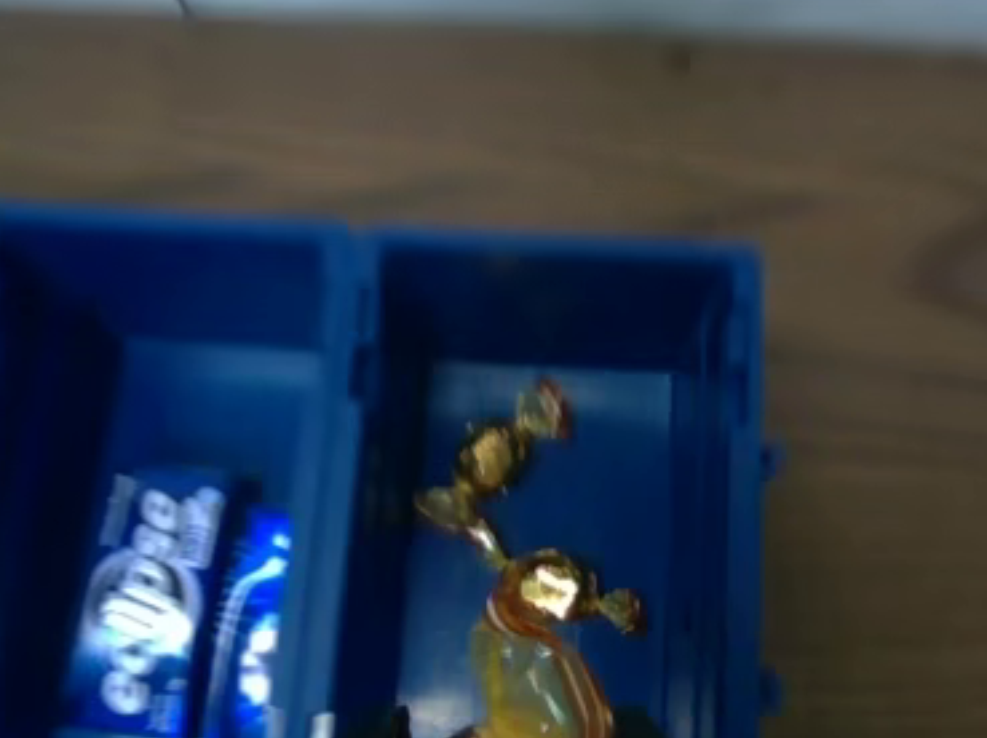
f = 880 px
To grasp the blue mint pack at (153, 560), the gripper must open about 0.035 m.
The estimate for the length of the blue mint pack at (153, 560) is 0.076 m.
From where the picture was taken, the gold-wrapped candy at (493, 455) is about 0.275 m away.
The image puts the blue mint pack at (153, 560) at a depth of 0.253 m.
